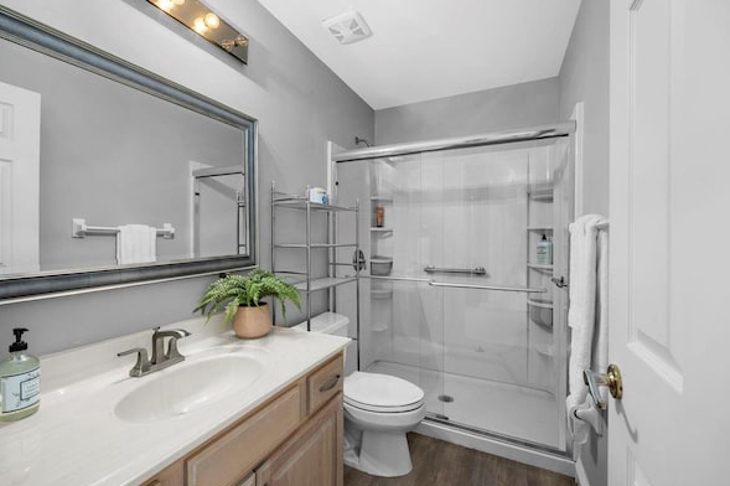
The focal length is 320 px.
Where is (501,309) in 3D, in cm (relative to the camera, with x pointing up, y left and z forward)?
(-47, -96, 225)

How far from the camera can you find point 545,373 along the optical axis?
2.11m

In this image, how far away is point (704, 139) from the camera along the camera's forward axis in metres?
0.40

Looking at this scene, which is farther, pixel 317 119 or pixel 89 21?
pixel 317 119

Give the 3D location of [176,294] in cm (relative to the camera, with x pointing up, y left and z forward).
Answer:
(-20, 75, 124)

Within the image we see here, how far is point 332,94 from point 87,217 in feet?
5.89

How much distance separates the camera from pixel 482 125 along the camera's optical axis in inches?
104

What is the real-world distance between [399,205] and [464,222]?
0.49 m

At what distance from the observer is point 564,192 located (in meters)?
1.83

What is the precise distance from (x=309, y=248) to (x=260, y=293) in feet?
1.27

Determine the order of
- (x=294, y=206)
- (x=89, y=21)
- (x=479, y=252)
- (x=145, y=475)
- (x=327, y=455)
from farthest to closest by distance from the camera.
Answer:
(x=479, y=252)
(x=294, y=206)
(x=327, y=455)
(x=89, y=21)
(x=145, y=475)

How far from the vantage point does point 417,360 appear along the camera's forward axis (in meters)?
2.47

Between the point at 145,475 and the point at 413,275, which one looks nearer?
the point at 145,475

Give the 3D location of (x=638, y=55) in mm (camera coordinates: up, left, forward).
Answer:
(349, -508, 593)

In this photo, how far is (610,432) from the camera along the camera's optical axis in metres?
0.76

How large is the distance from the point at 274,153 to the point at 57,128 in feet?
3.10

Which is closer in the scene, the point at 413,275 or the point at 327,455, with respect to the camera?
the point at 327,455

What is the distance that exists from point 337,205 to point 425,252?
29.5 inches

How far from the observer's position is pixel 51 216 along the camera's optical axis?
2.94 feet

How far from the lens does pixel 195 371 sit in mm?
1139

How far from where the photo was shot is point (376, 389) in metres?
1.85

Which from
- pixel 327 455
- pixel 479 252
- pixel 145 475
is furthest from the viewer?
pixel 479 252

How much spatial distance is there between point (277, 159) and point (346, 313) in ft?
4.03
